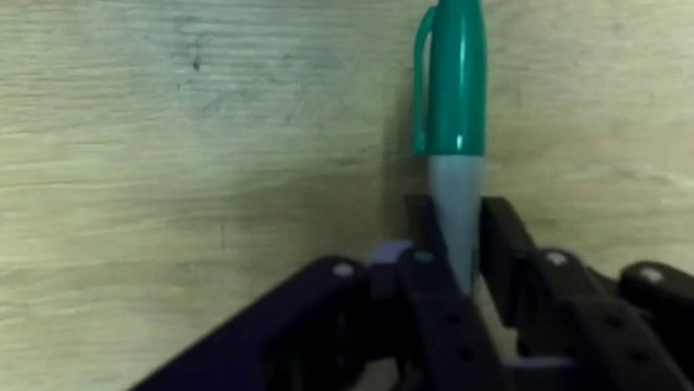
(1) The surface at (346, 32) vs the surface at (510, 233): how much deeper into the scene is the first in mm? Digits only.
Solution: 86
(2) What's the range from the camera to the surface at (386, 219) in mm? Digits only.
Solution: 246
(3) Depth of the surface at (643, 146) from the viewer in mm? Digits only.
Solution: 249
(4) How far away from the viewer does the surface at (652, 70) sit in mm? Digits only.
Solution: 244
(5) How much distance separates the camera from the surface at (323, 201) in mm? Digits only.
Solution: 242
